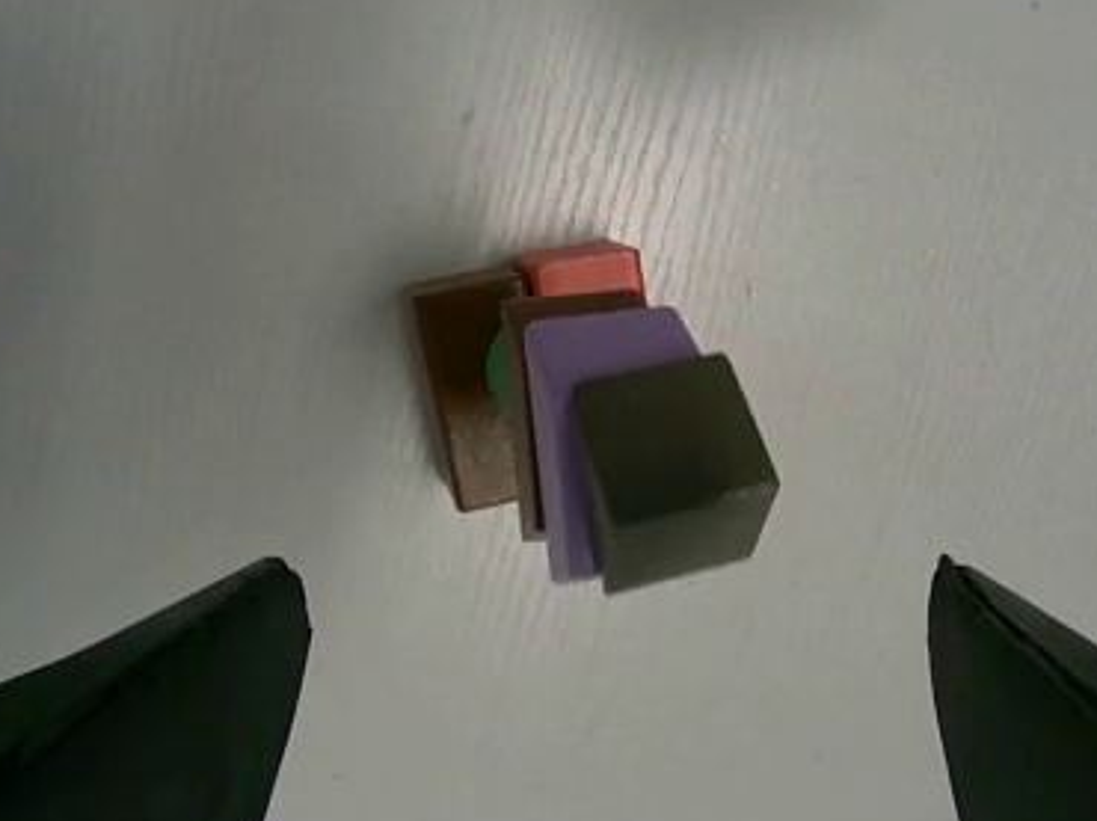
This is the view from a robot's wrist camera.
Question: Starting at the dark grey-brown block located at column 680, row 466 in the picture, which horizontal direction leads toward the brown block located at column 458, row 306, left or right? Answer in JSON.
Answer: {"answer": "left"}

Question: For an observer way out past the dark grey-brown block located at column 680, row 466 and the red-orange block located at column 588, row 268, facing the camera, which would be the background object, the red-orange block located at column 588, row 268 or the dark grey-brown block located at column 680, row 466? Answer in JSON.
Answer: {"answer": "the dark grey-brown block"}

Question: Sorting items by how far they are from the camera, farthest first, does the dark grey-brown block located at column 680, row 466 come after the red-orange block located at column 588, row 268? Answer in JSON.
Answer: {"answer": "yes"}

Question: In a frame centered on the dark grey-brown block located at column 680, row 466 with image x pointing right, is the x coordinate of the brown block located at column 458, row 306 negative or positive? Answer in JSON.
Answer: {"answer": "negative"}

